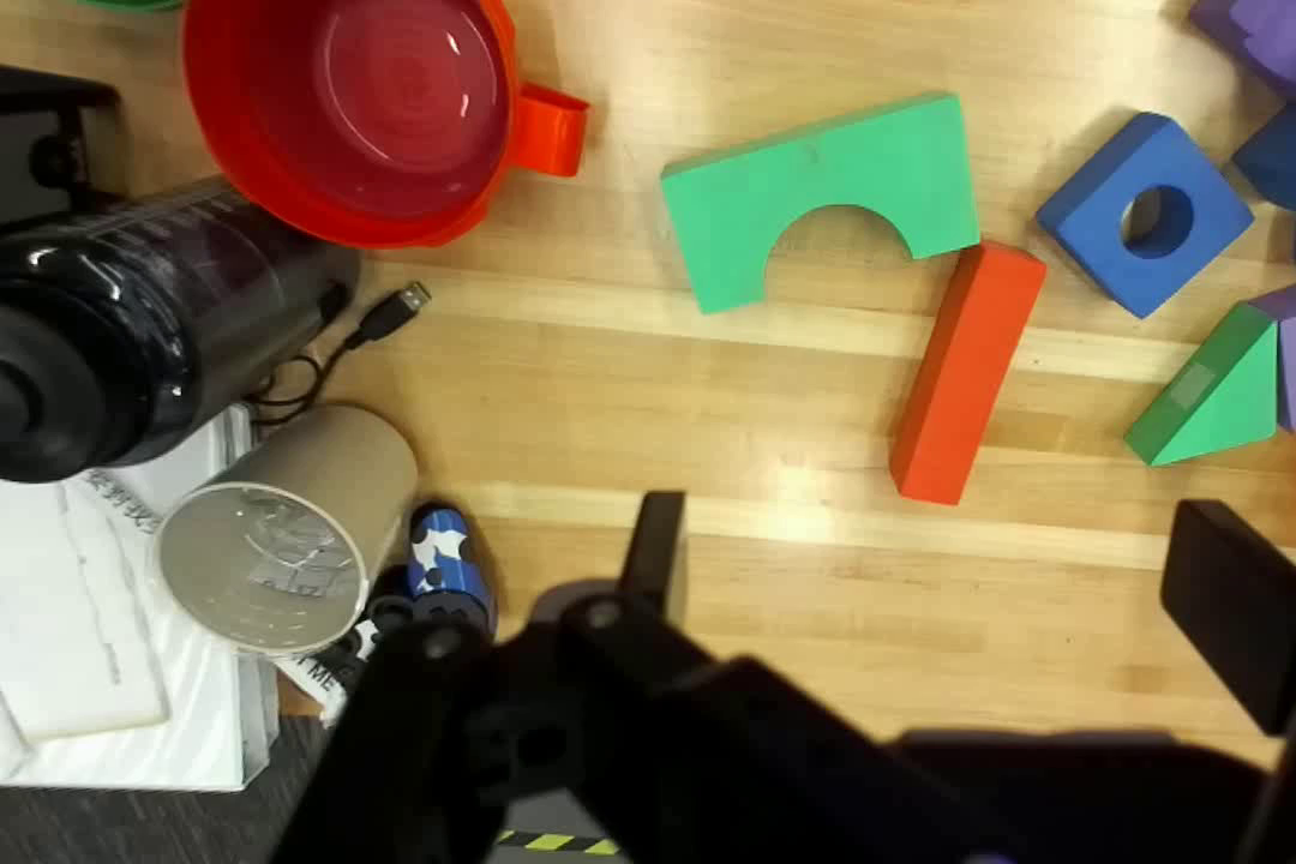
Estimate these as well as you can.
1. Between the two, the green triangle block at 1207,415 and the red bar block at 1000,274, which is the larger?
The red bar block.
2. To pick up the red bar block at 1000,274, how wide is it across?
About 1.7 inches.
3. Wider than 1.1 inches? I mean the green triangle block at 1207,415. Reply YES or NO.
YES.
